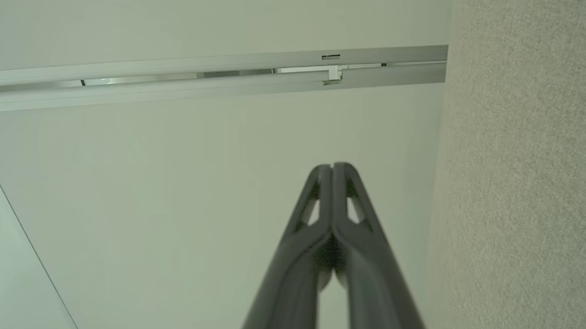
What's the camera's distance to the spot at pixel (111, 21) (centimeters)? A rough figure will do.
~62 cm
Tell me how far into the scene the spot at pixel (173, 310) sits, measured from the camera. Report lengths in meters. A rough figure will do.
~0.92 m
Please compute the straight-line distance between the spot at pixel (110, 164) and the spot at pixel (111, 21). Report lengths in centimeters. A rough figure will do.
~26 cm
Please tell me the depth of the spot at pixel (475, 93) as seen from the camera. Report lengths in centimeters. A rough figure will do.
~28 cm
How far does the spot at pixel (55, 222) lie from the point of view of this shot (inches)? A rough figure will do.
~31 in
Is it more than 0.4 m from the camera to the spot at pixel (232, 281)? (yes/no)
yes
